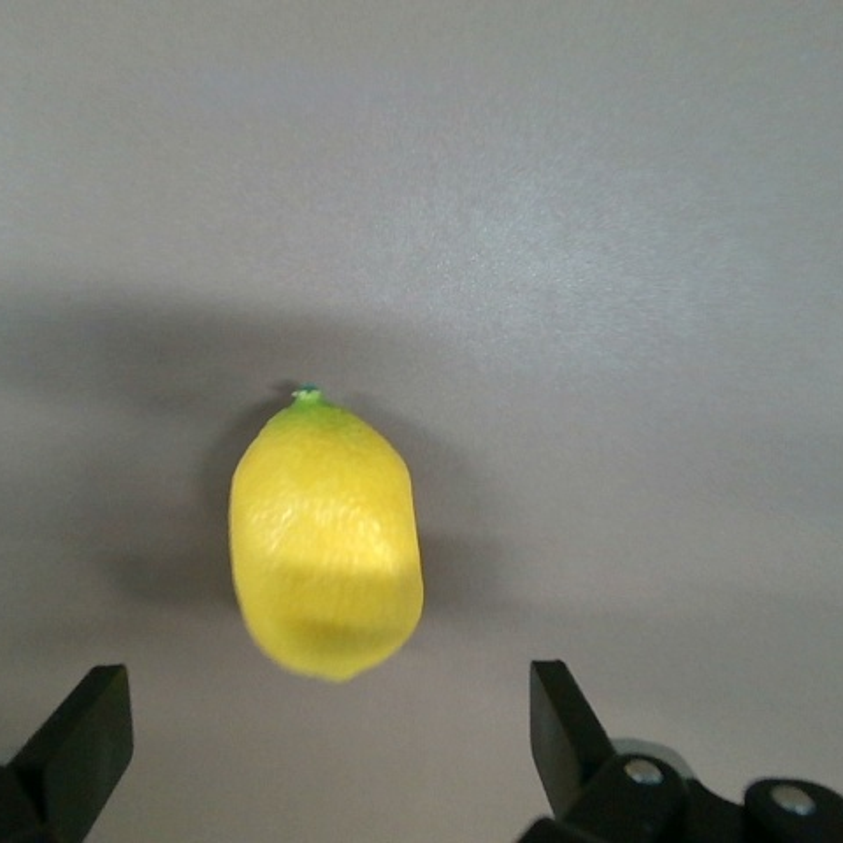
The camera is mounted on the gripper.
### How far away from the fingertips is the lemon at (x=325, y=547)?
about 3.2 centimetres

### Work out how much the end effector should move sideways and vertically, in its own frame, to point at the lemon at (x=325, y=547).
left by 0.3 centimetres, then up by 2.5 centimetres

